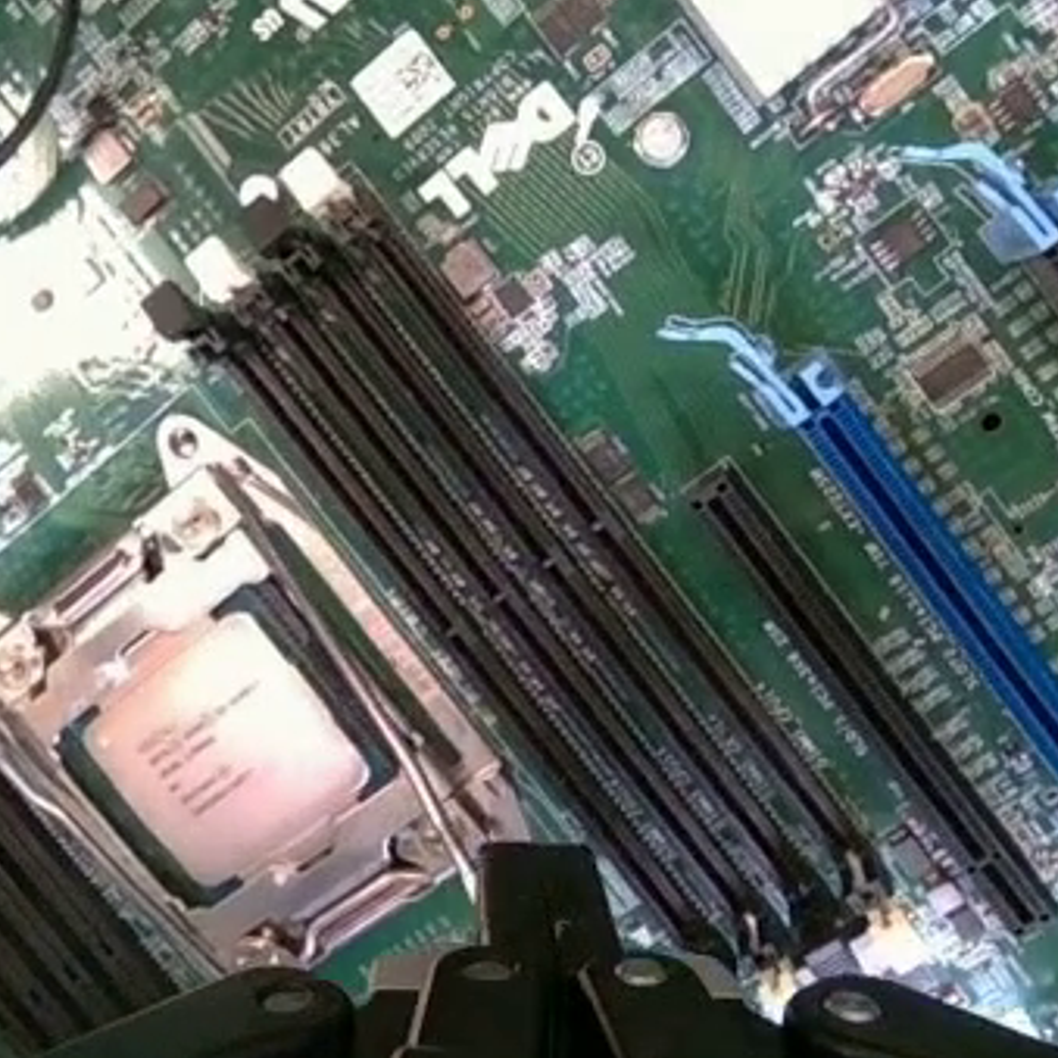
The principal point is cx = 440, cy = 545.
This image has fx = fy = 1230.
Suppose the camera sits at the origin with axes x right, y down, z forward. Where, in centimeters, is the metal-framed socket? Answer: (-5.9, 1.0, 21.9)
Estimate the camera-relative 3D coordinates of the cpu. Units: centimeters. Axes: x right, y down, z forward. Answer: (-3.9, 3.4, 21.7)
